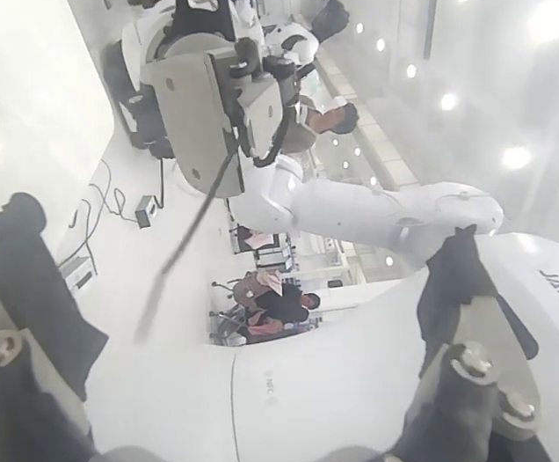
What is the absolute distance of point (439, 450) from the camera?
2.80 inches

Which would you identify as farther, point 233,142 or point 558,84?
point 558,84

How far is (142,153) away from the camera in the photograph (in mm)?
2434

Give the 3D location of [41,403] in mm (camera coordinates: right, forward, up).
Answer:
(-44, 70, -32)

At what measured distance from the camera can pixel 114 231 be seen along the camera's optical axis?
6.396ft

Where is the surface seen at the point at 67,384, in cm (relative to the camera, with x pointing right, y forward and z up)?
(-4.6, 8.1, -3.3)

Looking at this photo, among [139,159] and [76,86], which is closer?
[76,86]

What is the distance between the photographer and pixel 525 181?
465.8 cm

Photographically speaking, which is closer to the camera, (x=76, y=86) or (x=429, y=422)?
(x=429, y=422)

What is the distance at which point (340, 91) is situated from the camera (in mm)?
6970

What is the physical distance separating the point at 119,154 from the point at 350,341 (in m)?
2.061

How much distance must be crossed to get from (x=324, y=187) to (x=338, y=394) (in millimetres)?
317

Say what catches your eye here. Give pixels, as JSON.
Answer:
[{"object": "zip tie", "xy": [190, 235]}]

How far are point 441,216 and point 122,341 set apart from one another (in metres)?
1.748

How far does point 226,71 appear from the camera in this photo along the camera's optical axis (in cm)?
19.3

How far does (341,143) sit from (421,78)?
1538 mm

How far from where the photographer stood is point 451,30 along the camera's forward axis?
199.69 inches

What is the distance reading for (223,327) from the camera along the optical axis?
398.3 cm
